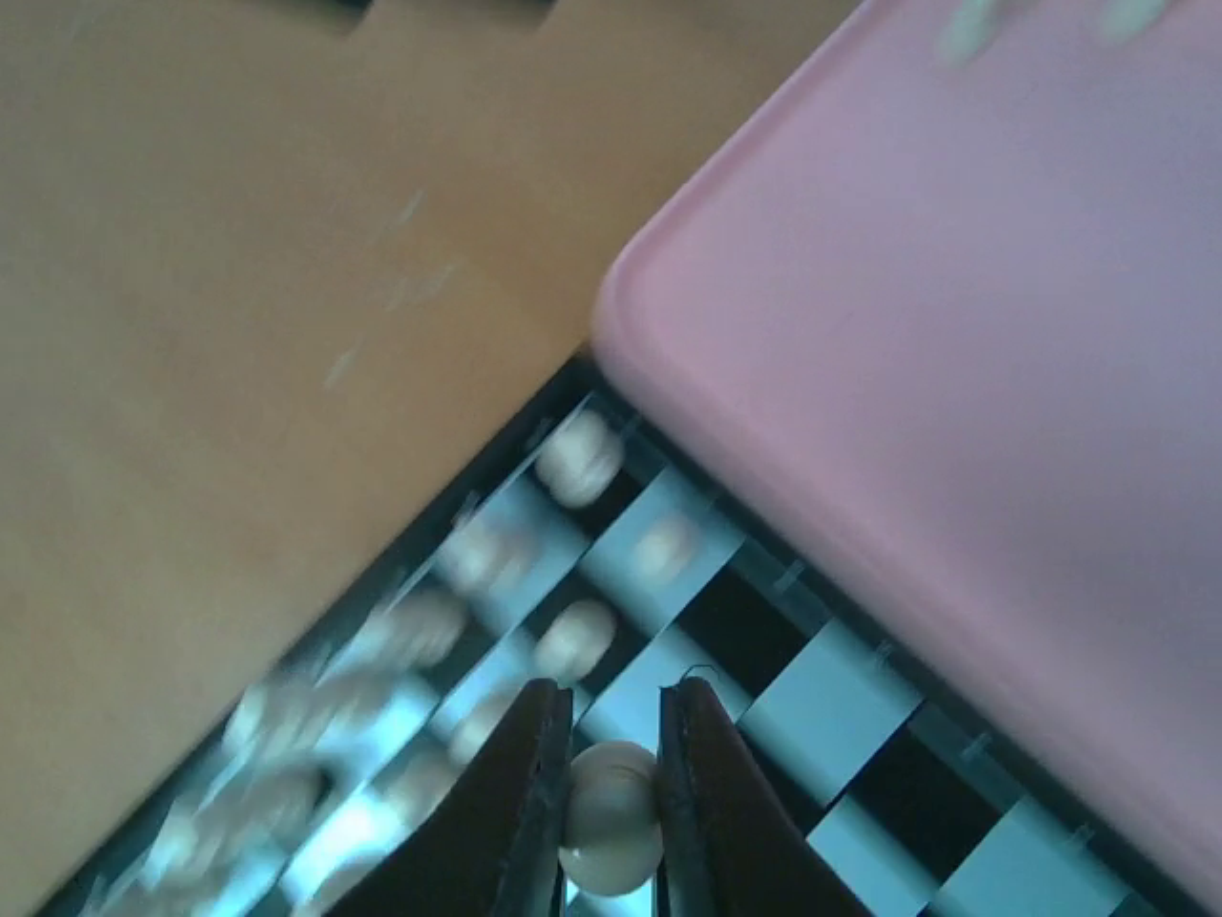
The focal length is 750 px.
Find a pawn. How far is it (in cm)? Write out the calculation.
Position in the image: (579, 639)
Endpoints: (552, 623), (598, 660)
Size in the image = √((598 − 552)² + (660 − 623)²) = 59 px
True size ≈ 1.7 cm
Depth = focal length × true size / size in the image = 750 × 1.7 / 59 = 21.6 cm
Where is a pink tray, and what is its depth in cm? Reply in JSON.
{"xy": [923, 314], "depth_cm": 23.9}
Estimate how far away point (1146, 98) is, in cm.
24.3
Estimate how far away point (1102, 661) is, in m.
0.211
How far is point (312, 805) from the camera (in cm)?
21.7
